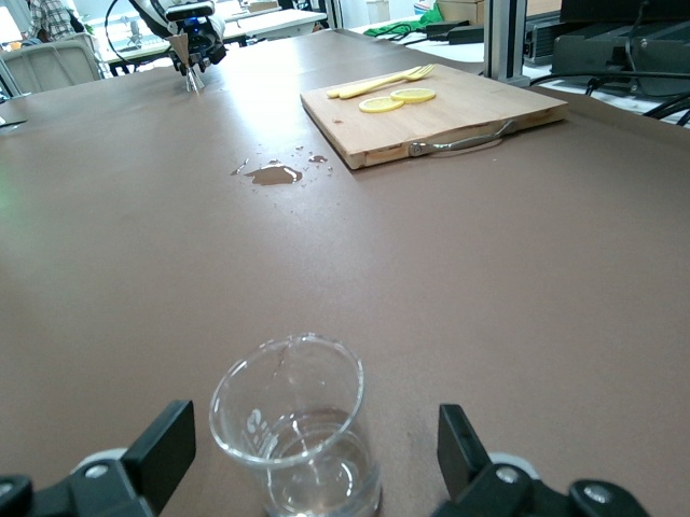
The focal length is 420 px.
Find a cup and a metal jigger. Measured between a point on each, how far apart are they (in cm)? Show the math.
Cup: pixel (286, 417), depth ≈ 18.8 cm
Metal jigger: pixel (180, 42), depth ≈ 88.5 cm
Offset in the image plane ≈ 63.1 cm
Depth offset = 88.5 - 18.8 = 69.7 cm
Distance = sqrt(offset in the image plane^2 + depth offset^2) = sqrt(63.1^2 + 69.7^2) = 94.0 cm
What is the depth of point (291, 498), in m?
0.157
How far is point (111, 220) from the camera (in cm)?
41.2
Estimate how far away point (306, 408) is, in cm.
19.0
